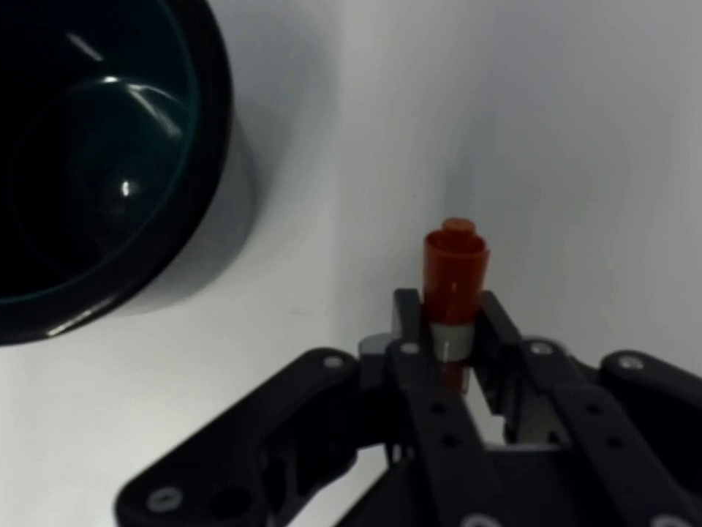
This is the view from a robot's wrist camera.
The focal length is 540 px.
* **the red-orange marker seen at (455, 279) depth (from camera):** 14.8 cm.
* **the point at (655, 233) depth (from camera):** 22.8 cm.
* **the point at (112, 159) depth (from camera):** 20.0 cm.
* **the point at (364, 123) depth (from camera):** 22.1 cm.
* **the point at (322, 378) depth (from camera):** 11.3 cm.
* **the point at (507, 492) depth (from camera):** 8.5 cm.
